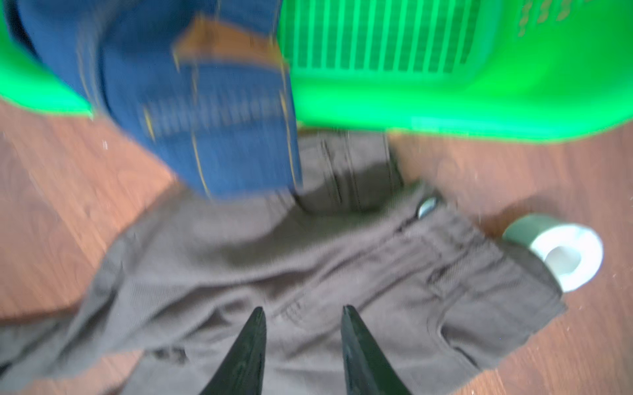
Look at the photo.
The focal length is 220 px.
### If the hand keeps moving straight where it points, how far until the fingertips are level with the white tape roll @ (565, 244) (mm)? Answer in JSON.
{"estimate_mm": 79}

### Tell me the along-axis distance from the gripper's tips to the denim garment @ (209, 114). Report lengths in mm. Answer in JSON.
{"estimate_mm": 28}

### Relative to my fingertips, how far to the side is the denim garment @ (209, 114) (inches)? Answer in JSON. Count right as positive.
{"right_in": -1.6}

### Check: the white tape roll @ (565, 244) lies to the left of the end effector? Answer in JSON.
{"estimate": false}

